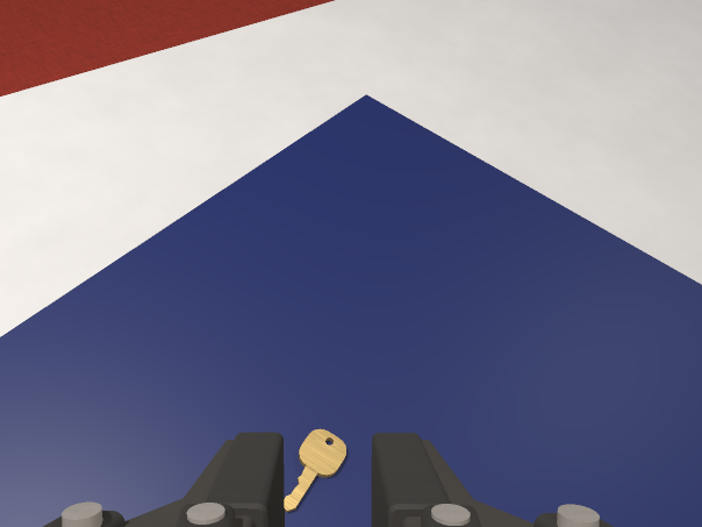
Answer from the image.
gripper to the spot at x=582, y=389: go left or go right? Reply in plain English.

Right, as far as I can tell.

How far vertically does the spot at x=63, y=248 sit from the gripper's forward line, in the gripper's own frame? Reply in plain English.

Go 4.1 cm up.

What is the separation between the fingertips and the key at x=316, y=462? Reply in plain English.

My estimate: 16.6 cm.

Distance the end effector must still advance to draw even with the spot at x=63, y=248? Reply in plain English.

23.0 cm or so.

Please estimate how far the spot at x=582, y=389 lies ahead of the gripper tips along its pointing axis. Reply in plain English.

The spot at x=582, y=389: 20.9 cm.

